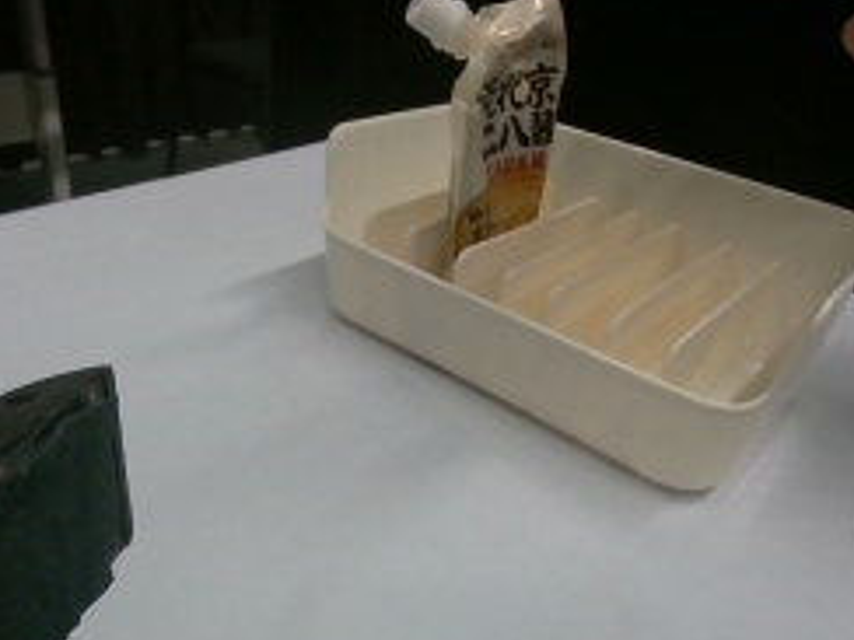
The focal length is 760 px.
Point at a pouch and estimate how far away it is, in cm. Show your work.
Position in the image: (495, 103)
Opposite edges: (483, 9), (522, 222)
Span in pixels = sqrt((522 - 483)**2 + (222 - 9)**2) = 217 px
Actual span ~ 9.5 cm
Depth = focal length * actual span / span in pixels = 760 * 9.5 / 217 = 33.3 cm
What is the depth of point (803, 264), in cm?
35.6
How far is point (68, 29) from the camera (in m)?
2.041
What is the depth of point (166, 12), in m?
2.182
